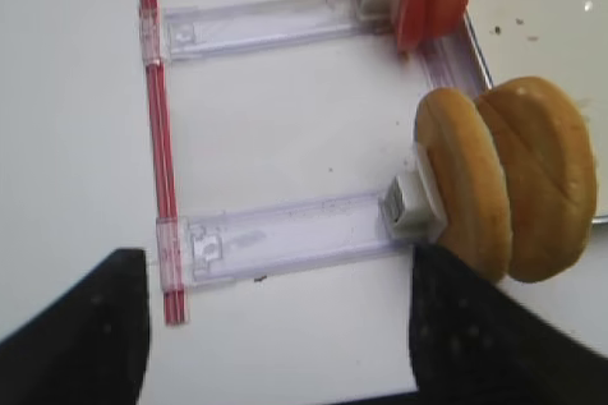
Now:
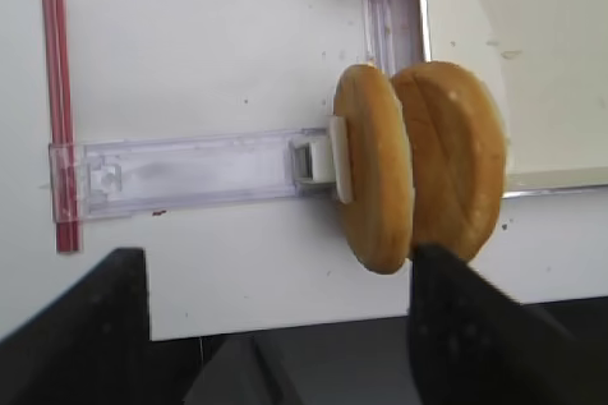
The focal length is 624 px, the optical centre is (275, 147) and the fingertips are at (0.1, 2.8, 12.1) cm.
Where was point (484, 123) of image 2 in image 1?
[557, 103]
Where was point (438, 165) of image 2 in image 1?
[524, 159]
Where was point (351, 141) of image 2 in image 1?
[435, 165]
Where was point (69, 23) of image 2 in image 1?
[172, 124]
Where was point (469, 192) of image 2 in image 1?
[559, 166]
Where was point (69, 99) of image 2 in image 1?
[173, 182]
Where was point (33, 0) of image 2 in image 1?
[142, 108]
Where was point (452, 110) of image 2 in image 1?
[524, 103]
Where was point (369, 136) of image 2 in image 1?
[449, 134]
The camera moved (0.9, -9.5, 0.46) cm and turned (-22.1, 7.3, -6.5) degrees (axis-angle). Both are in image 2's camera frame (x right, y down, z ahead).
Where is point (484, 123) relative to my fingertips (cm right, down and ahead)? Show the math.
Same point in image 1: (557, 103)
Lens distortion: small
Corrected for the turn = (557, 103) rotated by (22.1, -7.3, 6.5) degrees = (505, -118)
Disparity in y = -118 - 123 = -241 px
Pixels from centre = -118 - 147 = -265 px
Depth = (focal length × move down - pixels from centre × move ahead) / disparity = (624 × (-9.5) - (-265) × 0.46) / (-241) = (-5928 - (-121.9)) / (-241) = -5806.1 / (-241) = 24.1 cm
Right of the camera = (x - centre x) × depth / focal length = (484 - 275) × 24.1 / 624 = 8.1 cm
Down from the camera = (y - centre y) × depth / focal length = (123 - 147) × 24.1 / 624 = -0.9 cm
Offset = (right, down, depth) - fingertips = (8.1, -0.9, 24.1) - (0.1, 2.8, 12.1) = (8.0, -3.7, 12.0) cm
If I closed now, would that point be between the fingertips? no
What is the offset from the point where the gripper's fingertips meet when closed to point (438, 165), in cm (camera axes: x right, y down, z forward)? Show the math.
Same point in image 1: (524, 159)
Lens distortion: small
Corrected for the turn = (524, 159) rotated by (22.1, -7.3, 6.5) degrees = (458, -62)
Disparity in y = -62 - 165 = -227 px
Pixels from centre = -62 - 147 = -209 px
Depth = (focal length × move down - pixels from centre × move ahead) / disparity = (624 × (-9.5) - (-209) × 0.46) / (-227) = (-5928 - (-96.14)) / (-227) = -5831.86 / (-227) = 25.7 cm
Right of the camera = (x - centre x) × depth / focal length = (438 - 275) × 25.7 / 624 = 6.7 cm
Down from the camera = (y - centre y) × depth / focal length = (165 - 147) × 25.7 / 624 = 0.7 cm
Offset = (right, down, depth) - fingertips = (6.7, 0.7, 25.7) - (0.1, 2.8, 12.1) = (6.6, -2.1, 13.6) cm
If I closed now, would that point be between the fingertips? no
